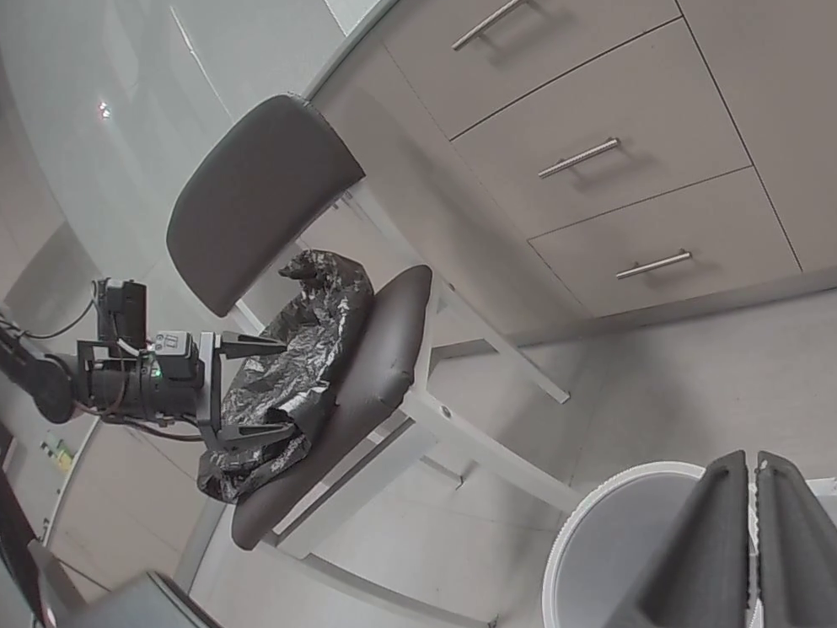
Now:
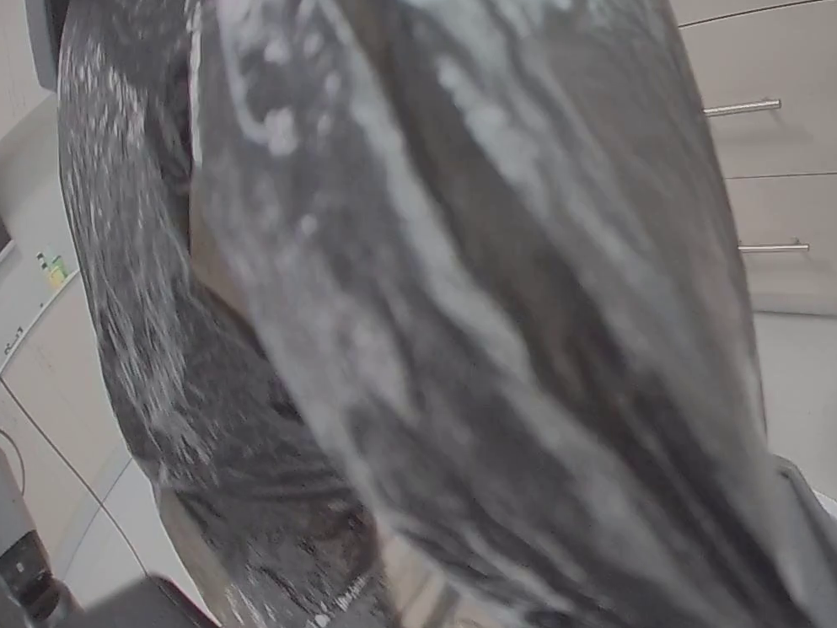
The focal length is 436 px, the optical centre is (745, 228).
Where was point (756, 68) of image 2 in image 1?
[593, 115]
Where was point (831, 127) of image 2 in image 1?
[672, 147]
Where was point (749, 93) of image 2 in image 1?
[593, 139]
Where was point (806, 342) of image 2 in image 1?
[728, 336]
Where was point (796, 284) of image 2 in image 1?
[699, 287]
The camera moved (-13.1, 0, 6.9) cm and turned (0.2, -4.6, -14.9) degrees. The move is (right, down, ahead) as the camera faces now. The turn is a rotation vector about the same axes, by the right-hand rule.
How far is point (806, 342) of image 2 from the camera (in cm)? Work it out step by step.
Same point in image 1: (728, 336)
Lens distortion: small
Corrected for the turn = (728, 336) rotated by (-0.2, 4.6, 14.9) degrees = (735, 334)
Parallax in x = 735 - 806 = -71 px
Pixels from centre = 735 - 745 = -10 px
Depth = (focal length * move right - pixels from centre * move ahead) / parallax = (436 * (-13.1) - (-10) * 6.9) / (-71) = (-5711.6 - (-69)) / (-71) = -5642.6 / (-71) = 79.5 cm
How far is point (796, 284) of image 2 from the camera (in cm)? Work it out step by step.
Same point in image 1: (699, 287)
Lens distortion: small
Corrected for the turn = (699, 287) rotated by (-0.2, 4.6, 14.9) degrees = (720, 279)
Parallax in x = 720 - 796 = -76 px
Pixels from centre = 720 - 745 = -25 px
Depth = (focal length * move right - pixels from centre * move ahead) / parallax = (436 * (-13.1) - (-25) * 6.9) / (-76) = (-5711.6 - (-172.5)) / (-76) = -5539.1 / (-76) = 72.9 cm
